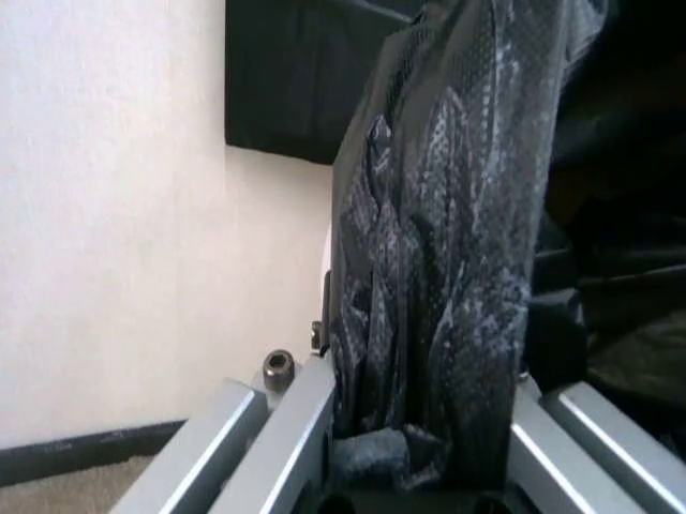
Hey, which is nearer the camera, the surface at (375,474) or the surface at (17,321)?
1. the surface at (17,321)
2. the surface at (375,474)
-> 2
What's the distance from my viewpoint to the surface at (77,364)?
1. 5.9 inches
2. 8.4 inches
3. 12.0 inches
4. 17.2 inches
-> 4
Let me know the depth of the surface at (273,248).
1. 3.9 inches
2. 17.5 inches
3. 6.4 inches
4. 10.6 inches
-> 2
